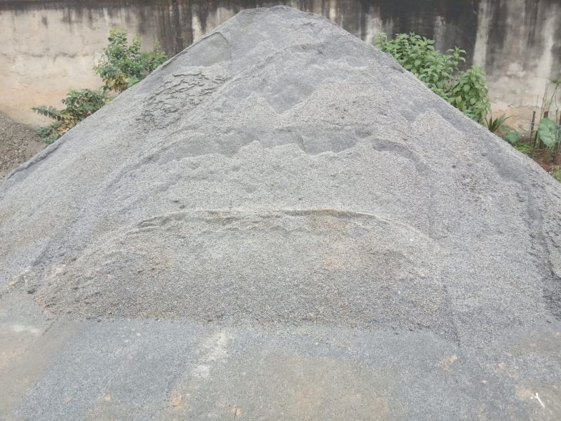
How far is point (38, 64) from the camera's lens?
7.15m

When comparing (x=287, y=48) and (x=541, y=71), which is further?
(x=541, y=71)

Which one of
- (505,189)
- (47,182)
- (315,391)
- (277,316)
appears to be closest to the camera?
(315,391)

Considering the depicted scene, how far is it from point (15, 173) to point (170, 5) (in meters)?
3.29

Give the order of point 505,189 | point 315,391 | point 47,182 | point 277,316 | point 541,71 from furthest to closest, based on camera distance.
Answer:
1. point 541,71
2. point 47,182
3. point 505,189
4. point 277,316
5. point 315,391

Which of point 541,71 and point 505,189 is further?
point 541,71

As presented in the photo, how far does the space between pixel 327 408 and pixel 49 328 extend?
1717 millimetres

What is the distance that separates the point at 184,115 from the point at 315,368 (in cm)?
261

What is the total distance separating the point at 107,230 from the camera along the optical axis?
11.3ft

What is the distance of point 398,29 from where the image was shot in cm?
643

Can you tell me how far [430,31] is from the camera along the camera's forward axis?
637cm

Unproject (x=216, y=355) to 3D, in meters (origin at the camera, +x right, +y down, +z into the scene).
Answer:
(-0.34, 0.76, 2.62)

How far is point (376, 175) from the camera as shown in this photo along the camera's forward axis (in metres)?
3.53

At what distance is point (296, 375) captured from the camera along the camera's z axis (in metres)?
2.49

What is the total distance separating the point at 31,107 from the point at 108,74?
152 cm

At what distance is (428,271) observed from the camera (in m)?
3.03

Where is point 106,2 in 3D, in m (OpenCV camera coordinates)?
(-2.37, -2.83, 6.81)

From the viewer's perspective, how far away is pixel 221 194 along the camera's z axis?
3.47m

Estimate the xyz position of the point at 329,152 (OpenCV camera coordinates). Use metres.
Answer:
(0.36, -0.43, 3.69)

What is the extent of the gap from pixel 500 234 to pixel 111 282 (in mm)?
2539

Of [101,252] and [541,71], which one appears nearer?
[101,252]

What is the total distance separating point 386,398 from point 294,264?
38.5 inches

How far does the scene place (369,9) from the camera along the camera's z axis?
6.41m
